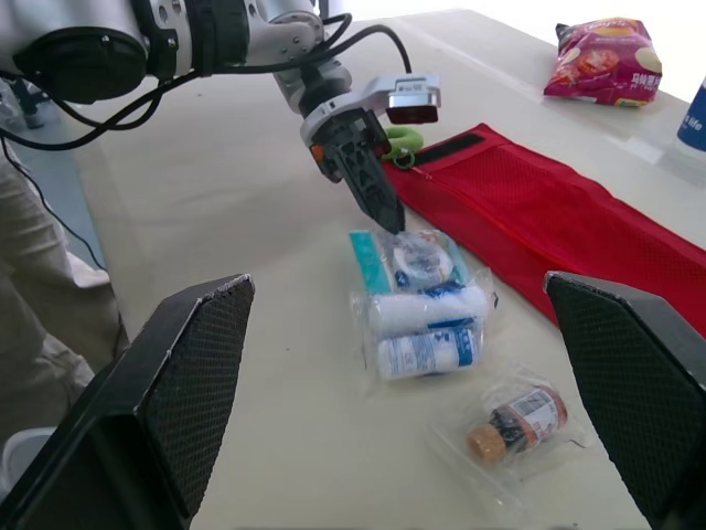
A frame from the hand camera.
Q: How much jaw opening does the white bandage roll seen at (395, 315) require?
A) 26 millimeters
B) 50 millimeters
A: A)
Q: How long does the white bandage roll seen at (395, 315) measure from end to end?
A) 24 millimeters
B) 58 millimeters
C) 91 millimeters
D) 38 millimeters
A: C)
